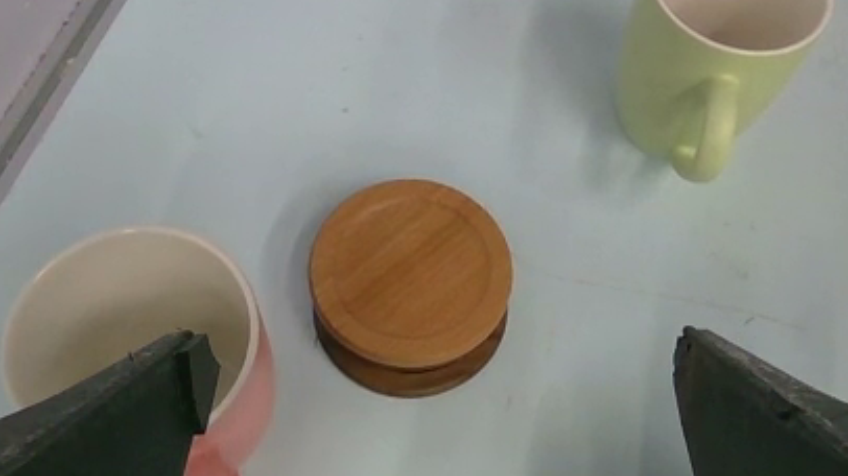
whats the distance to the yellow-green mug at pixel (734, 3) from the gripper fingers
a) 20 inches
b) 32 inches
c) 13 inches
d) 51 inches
c)
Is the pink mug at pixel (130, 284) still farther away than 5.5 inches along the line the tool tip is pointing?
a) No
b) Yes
a)
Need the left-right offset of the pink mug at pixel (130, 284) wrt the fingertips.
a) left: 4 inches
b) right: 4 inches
a)
